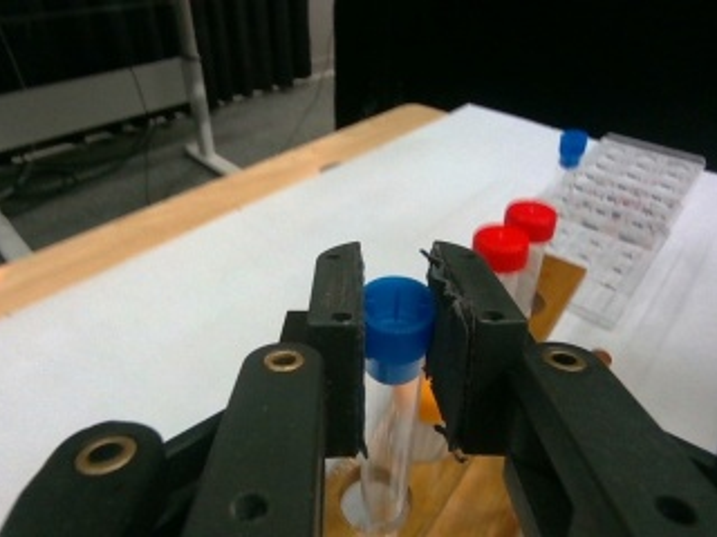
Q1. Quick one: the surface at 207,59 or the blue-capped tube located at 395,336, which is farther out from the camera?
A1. the surface at 207,59

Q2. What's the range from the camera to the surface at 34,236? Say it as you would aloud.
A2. fifty-nine inches

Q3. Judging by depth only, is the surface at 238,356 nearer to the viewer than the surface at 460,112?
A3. yes

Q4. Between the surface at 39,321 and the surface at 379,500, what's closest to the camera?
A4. the surface at 379,500

